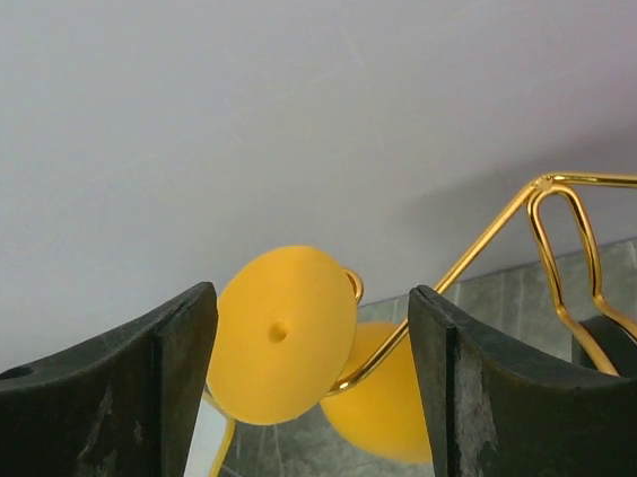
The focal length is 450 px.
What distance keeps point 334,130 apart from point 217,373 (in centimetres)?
16.0

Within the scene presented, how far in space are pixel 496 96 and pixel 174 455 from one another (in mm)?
243

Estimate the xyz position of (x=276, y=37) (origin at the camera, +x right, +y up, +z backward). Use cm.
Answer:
(-2.1, 9.9, -21.8)

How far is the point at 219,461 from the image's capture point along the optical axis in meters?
0.343

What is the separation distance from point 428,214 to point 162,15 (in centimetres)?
23.7

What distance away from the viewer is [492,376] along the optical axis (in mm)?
73

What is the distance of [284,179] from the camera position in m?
0.312

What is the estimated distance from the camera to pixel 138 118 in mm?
259

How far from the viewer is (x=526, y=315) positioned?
41.6 centimetres

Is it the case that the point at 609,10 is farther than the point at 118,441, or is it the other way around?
the point at 609,10

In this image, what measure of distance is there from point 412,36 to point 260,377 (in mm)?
176

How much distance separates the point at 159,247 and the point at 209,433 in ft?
0.546

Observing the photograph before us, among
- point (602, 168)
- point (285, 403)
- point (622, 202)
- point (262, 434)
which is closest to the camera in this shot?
point (285, 403)

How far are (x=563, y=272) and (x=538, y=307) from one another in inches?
1.67

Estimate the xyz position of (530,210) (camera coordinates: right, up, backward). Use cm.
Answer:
(7.9, 1.0, -16.2)

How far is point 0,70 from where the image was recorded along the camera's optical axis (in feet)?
0.741

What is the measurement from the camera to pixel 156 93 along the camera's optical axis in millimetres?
243

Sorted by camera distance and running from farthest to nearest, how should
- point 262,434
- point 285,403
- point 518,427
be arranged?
point 262,434, point 285,403, point 518,427

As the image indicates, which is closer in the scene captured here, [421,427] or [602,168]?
[421,427]

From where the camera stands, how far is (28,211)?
0.328 meters

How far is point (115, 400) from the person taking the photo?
0.079 meters

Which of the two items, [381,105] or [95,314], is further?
[95,314]

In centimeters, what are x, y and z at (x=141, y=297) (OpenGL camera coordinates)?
(-18.3, -6.1, -46.2)
